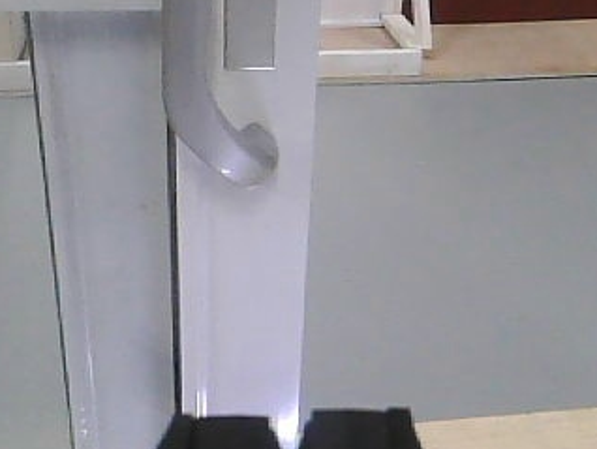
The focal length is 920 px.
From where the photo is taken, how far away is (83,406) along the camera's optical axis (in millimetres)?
586

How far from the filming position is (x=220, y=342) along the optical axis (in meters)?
0.574

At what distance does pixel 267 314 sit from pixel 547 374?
1142mm

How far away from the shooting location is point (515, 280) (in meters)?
1.870

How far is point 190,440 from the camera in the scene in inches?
4.15

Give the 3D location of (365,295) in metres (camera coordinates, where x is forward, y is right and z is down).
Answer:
(1.803, 0.131, 0.139)

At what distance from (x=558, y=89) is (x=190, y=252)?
2477mm

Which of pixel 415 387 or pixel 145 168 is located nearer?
pixel 145 168

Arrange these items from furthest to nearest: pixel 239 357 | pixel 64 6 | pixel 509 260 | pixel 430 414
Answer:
pixel 509 260, pixel 430 414, pixel 239 357, pixel 64 6

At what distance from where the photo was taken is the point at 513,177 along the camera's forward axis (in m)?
2.283

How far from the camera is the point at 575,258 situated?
6.416 feet

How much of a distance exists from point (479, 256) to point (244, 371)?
1.424 m

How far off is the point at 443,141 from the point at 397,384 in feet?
3.396

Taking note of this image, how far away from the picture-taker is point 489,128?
8.345ft

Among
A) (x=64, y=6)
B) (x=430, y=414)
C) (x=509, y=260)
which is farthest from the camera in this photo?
(x=509, y=260)

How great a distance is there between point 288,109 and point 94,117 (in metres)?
0.103

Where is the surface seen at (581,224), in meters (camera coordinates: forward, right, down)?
(2.086, 0.631, 0.001)

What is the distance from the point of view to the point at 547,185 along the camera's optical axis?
7.405 ft

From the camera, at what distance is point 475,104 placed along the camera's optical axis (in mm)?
2696

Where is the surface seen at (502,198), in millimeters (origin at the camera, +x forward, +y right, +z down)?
(2186, 478, -61)

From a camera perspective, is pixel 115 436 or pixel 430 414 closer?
pixel 115 436

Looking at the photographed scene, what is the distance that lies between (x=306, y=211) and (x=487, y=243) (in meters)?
1.515

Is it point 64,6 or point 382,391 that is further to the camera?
point 382,391
